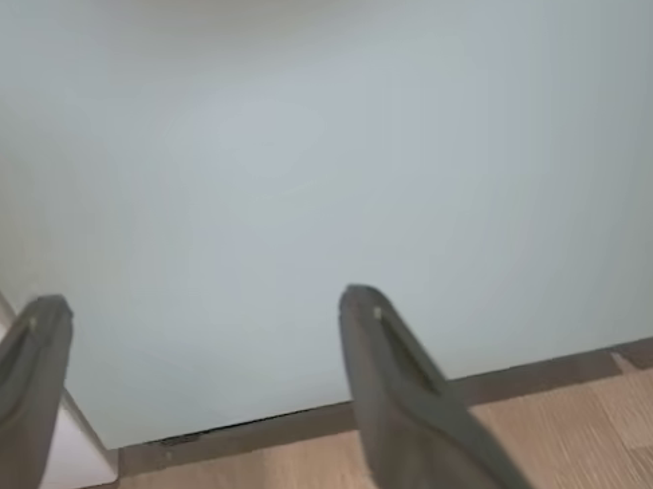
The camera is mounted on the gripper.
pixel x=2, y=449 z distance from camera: 2.9 in.
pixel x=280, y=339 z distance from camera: 16.1 in.
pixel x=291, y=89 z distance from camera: 11.1 in.
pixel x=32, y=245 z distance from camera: 12.2 in.
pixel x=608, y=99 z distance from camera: 13.0 in.
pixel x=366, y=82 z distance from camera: 11.4 in.
